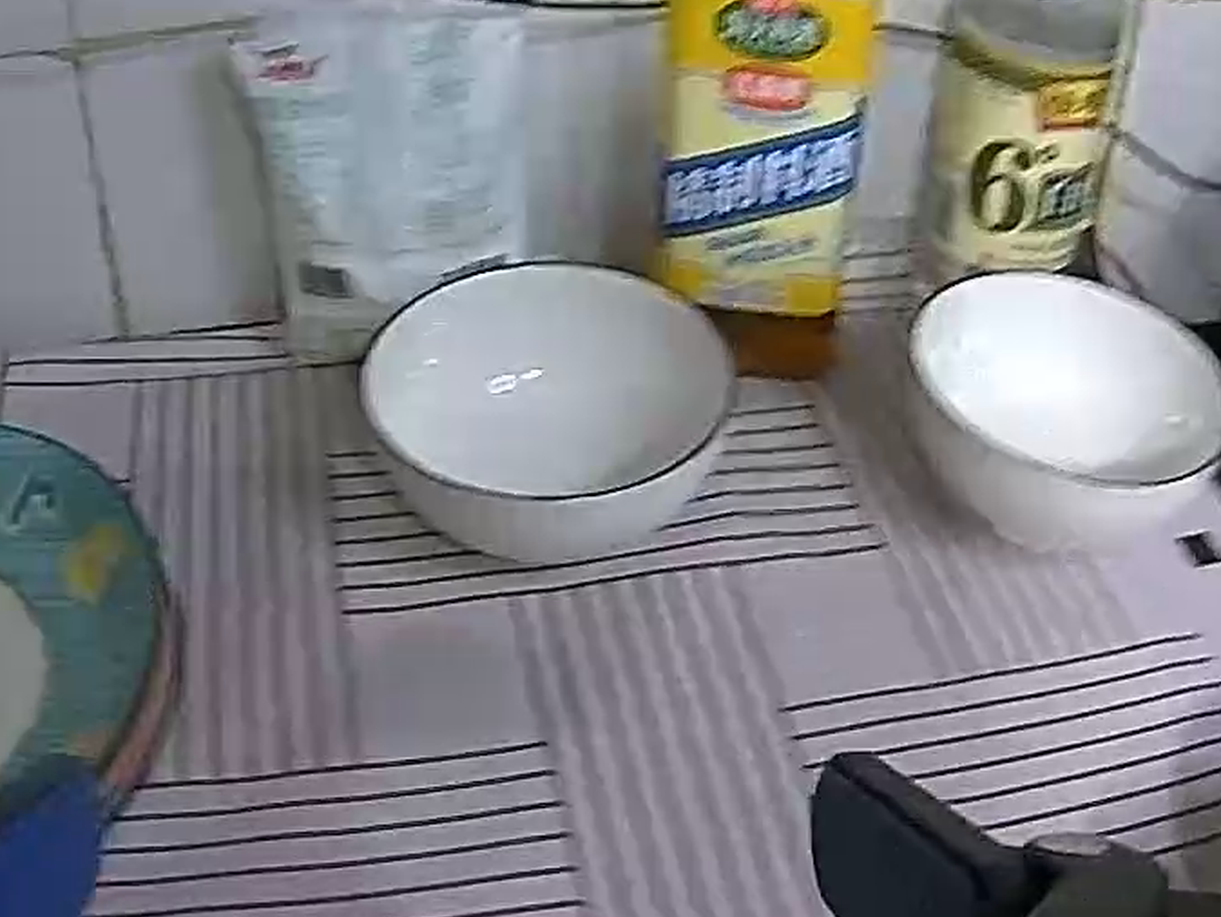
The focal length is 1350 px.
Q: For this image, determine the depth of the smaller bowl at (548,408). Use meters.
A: 0.474 m from the camera.
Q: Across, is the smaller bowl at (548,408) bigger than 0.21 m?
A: nope
